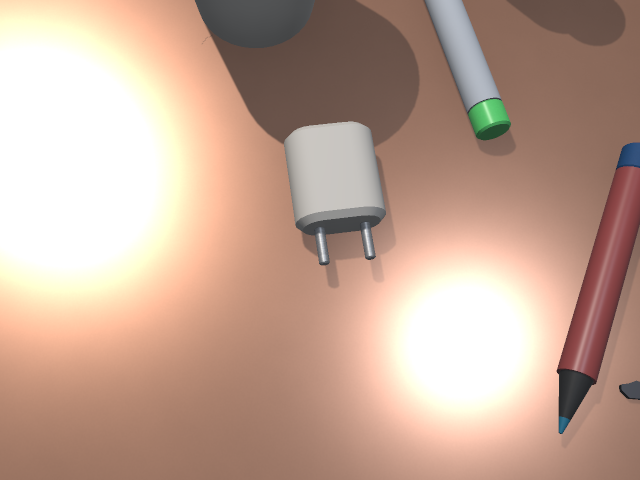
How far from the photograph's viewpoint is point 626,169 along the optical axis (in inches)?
13.52

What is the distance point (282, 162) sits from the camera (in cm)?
35.3

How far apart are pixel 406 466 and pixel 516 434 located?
0.046 meters

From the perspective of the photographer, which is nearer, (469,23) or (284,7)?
(284,7)

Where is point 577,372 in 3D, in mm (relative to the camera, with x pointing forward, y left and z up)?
(311, -100, -51)

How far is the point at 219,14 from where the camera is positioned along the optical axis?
349 mm

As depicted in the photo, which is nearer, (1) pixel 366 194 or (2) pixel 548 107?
(1) pixel 366 194

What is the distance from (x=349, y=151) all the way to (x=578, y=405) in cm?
13.5

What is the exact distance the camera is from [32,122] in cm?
35.4

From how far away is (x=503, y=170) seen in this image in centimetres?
35.6

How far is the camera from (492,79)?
35.6cm

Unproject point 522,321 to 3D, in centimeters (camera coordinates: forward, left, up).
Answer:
(33.2, -8.4, -3.4)

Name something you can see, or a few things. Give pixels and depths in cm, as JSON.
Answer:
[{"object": "marker", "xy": [600, 287], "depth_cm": 32.3}]

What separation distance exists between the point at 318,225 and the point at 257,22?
0.312 feet

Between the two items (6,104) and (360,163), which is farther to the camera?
(6,104)

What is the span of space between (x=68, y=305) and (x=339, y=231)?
0.378 feet

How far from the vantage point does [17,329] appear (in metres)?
0.322

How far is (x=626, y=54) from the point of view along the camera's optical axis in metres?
0.380
